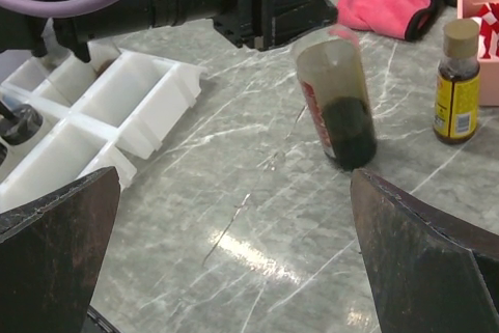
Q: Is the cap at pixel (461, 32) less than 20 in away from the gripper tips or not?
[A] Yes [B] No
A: A
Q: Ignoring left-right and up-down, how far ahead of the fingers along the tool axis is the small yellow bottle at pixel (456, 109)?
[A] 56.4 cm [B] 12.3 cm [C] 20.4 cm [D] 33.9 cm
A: C
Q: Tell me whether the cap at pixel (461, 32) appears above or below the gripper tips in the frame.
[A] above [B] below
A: A
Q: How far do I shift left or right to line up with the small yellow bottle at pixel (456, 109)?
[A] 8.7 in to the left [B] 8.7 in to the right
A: B
